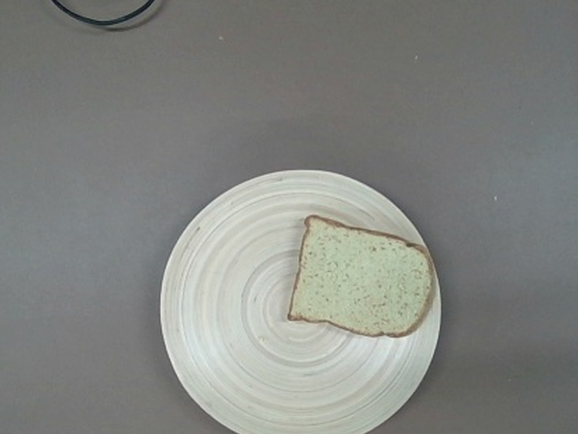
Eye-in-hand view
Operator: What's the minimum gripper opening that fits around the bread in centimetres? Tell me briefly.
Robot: Around 14.2 cm across.
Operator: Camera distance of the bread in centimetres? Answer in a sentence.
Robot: That's 56.9 cm.
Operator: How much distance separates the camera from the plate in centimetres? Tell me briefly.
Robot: Around 60.9 cm.
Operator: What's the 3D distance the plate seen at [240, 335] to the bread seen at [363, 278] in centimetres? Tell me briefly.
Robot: roughly 15.1 cm
